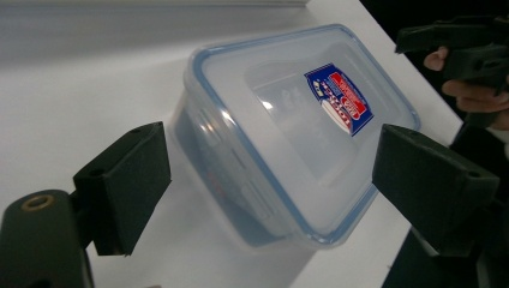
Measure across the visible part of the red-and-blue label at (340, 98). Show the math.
True size ≈ 5.0 cm
Opposite edges: (316, 70), (363, 126)
Apparent size = sqrt((363 - 316)^2 + (126 - 70)^2) = 73 px
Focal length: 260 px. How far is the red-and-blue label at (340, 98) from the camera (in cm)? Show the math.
Distance from the camera = focal length * true size / apparent size = 260 * 5.0 / 73 = 17.8 cm
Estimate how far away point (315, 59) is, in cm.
18.5
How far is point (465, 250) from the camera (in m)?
0.075
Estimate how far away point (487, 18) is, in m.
0.275
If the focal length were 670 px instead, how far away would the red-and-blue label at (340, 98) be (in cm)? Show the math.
Distance from the camera = focal length * true size / apparent size = 670 * 5.0 / 73 = 45.9 cm
